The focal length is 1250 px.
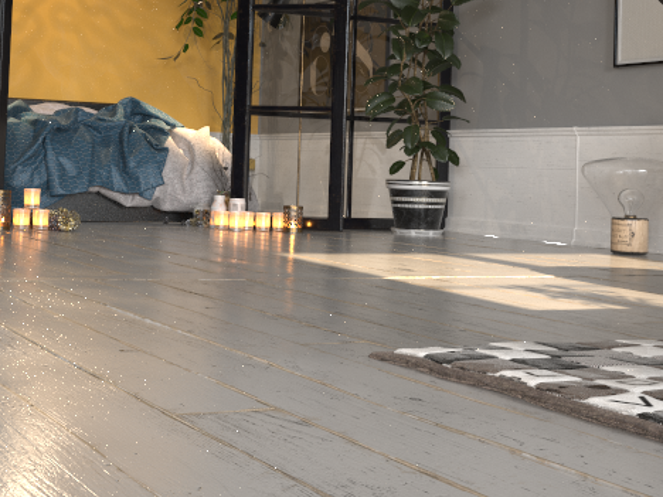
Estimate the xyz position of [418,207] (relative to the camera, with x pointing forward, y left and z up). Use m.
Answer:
(6.80, -0.47, 0.23)

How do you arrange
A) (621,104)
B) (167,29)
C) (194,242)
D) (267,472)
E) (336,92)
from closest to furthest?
(267,472) < (194,242) < (621,104) < (336,92) < (167,29)

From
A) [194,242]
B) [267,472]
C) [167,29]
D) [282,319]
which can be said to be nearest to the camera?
[267,472]

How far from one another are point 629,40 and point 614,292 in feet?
8.53

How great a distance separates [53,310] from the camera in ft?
9.26

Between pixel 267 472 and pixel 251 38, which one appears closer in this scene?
pixel 267 472

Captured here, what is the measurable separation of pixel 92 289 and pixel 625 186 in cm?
301

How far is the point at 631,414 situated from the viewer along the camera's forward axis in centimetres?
175

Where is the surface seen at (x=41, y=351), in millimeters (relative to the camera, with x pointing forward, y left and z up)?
(2228, 511, -180)

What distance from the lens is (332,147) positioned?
666 centimetres

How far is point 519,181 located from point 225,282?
351cm

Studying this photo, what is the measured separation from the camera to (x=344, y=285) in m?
3.71

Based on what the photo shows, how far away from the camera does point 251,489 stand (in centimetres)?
134

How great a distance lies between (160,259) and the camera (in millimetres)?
4412

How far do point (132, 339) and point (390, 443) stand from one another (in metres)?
0.95

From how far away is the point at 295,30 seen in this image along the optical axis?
6699 millimetres

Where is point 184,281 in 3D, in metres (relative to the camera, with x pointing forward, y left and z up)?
(3.63, 0.42, -0.09)

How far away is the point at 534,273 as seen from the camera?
14.3 feet

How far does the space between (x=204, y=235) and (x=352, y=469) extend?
15.1 feet

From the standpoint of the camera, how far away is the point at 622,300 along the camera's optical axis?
354 cm

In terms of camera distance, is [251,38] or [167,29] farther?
[167,29]

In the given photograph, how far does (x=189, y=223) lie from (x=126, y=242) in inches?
65.3

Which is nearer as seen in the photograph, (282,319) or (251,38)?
(282,319)
